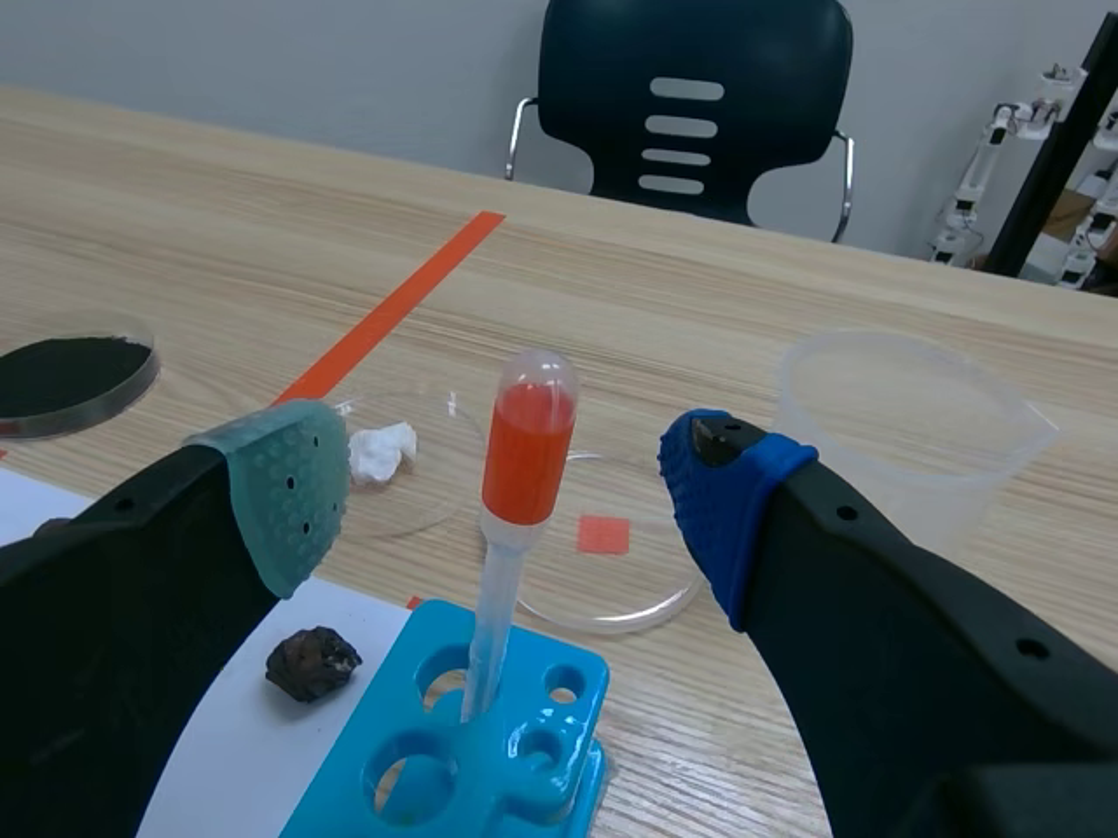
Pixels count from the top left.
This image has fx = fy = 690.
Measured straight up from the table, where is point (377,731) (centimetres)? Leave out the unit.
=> 7.3
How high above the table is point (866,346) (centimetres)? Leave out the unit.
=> 9.2
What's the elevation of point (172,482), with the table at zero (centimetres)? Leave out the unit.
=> 14.9
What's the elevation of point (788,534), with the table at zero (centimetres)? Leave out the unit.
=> 14.7
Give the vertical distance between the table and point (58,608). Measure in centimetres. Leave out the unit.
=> 15.3
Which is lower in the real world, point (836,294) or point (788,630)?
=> point (836,294)
